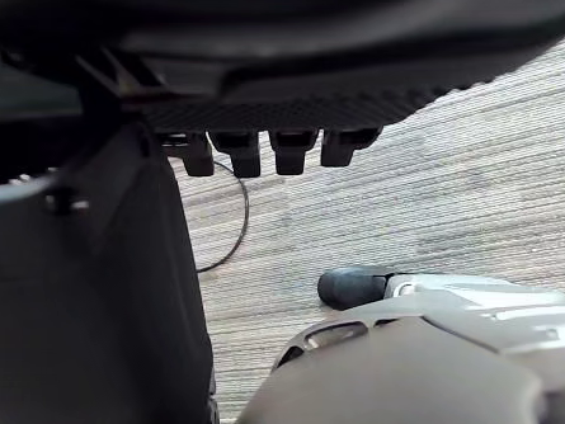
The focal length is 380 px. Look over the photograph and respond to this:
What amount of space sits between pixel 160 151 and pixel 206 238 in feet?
1.936

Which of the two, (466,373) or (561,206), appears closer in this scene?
(466,373)

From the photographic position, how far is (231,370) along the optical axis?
591 mm

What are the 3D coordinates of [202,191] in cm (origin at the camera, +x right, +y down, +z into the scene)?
(-14.1, -3.6, 66.2)

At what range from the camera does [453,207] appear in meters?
0.549

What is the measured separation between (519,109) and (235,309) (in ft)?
1.630

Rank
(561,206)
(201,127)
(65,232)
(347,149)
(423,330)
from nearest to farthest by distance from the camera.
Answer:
(65,232) → (201,127) → (423,330) → (347,149) → (561,206)

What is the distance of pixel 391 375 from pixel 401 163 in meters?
0.533

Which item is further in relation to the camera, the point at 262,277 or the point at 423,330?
the point at 262,277

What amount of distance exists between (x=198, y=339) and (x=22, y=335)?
0.033 meters

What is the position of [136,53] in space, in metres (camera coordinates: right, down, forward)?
(-0.018, -0.020, 0.048)

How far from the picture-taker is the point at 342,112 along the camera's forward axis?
0.219 ft

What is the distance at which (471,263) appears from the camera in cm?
53.2

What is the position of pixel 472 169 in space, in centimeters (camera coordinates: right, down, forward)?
(26.0, -5.7, 55.3)

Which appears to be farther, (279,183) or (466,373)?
(279,183)

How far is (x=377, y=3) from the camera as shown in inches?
1.77

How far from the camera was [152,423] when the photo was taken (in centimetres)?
5.9

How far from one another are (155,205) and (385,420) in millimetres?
55

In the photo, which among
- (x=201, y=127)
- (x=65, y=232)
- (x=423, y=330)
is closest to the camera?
(x=65, y=232)

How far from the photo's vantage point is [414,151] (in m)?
0.577

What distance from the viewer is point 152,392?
0.058m

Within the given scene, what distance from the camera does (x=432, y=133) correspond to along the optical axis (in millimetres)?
575

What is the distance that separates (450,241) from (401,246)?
6.2 centimetres
